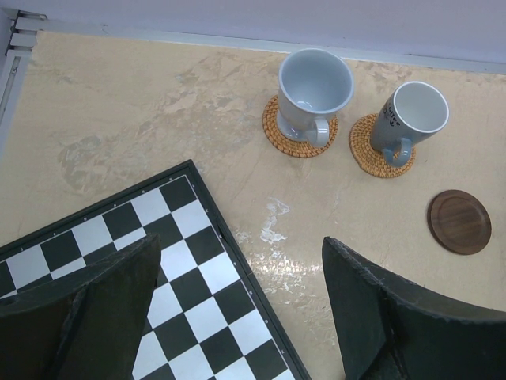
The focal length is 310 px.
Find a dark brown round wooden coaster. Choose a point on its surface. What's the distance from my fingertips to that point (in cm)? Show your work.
Where the fingertips would meet: pixel (240, 243), depth ≈ 14.8 cm
Dark brown round wooden coaster: pixel (457, 218), depth ≈ 41.7 cm
Forward = object depth - fingertip depth = 41.7 - 14.8 = 26.9 cm
Right of the fingertips ≈ 28.0 cm
Down from the fingertips ≈ 1.0 cm
Distance = √(forward² + right² + down²) = √(26.9² + 28.0² + 1.0²) = 38.8 cm
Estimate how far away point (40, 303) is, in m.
0.07
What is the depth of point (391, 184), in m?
0.43
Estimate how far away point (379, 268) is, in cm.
10.1
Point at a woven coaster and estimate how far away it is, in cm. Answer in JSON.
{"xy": [301, 150], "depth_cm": 42.4}
